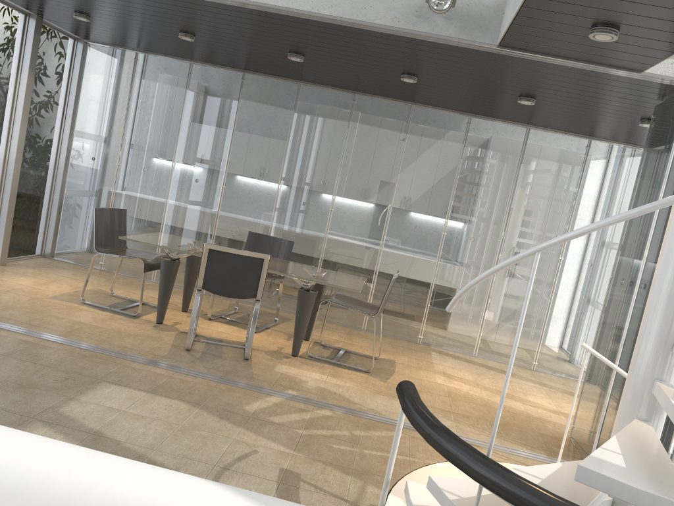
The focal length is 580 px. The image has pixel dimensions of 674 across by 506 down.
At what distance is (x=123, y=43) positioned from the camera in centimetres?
667

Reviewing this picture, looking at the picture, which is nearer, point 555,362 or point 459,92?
point 459,92

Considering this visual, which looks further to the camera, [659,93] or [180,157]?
[180,157]

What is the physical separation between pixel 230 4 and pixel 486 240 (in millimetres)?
3900

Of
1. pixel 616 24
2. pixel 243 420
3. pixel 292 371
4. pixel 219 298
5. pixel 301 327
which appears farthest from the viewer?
pixel 219 298

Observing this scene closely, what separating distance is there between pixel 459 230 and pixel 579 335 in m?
1.81

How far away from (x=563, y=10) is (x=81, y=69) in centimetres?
598

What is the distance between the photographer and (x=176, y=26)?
525cm

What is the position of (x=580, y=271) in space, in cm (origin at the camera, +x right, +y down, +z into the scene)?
(275, 20, 658)

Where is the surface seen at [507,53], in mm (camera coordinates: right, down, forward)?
(1146, -1346, 3933)

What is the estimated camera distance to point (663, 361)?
2651 millimetres

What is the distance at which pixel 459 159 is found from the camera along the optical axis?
21.7ft

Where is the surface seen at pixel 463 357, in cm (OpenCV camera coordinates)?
(143, 119, 664)

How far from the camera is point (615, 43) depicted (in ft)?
11.0

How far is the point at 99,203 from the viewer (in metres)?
7.16

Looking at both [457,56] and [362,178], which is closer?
[457,56]

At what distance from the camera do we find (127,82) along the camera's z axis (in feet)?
22.9

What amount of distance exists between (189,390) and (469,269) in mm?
3792

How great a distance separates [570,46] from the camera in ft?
11.7

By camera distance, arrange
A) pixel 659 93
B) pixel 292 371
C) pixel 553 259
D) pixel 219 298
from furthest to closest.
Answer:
pixel 219 298 > pixel 553 259 > pixel 292 371 > pixel 659 93

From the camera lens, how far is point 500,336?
22.2 feet

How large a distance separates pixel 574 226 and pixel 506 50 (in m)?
3.25

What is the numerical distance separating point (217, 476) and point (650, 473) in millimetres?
1984
